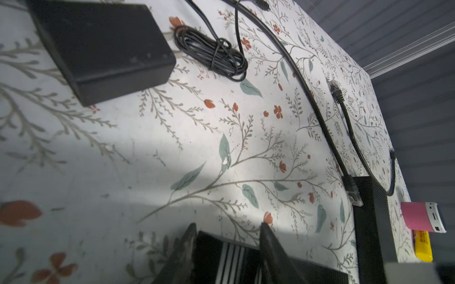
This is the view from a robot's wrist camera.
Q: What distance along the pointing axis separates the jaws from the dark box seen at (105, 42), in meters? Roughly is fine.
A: 0.02 m.
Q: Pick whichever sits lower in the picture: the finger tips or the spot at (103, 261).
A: The spot at (103, 261).
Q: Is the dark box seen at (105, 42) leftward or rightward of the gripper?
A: Left.
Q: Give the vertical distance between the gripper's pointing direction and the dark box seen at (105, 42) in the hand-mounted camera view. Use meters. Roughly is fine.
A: Up by 0.09 m.
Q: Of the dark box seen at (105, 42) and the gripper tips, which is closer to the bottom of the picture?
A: The gripper tips.
